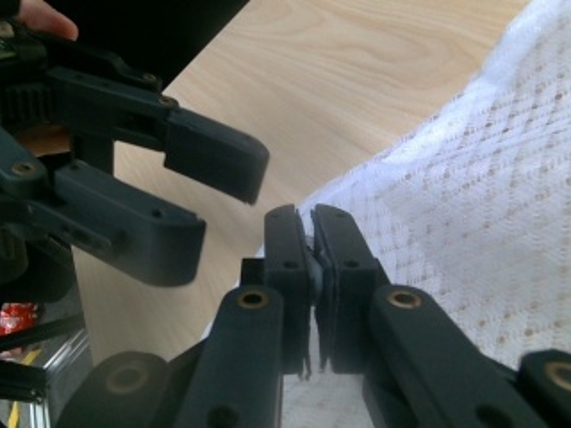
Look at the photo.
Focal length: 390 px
Question: Compute the norm of the vector from point (562, 68) to point (82, 56). (in cm) Leave out the unit.
Answer: 17.8

Question: Work out how far point (157, 116) is from the camera's viewpoint. (in cm) Leave out the unit.
Answer: 14.1

Question: Give the depth of point (375, 111) relative to the camera. (in cm) Leave out the unit.
Answer: 20.1

Question: Along the optical axis, what's the offset from point (40, 191) to point (562, 68)? (in cm) Leave out the unit.
Answer: 3.7

Question: Point (398, 191) — depth? (in cm) Leave out the unit.
Answer: 16.4

Question: How far does point (82, 56) lie from the point of view of this shot? (in cm) Leave out the unit.
Answer: 15.3

Question: In this picture, how far from the camera is point (363, 136)? (in cm) Leave out the unit.
Answer: 19.7

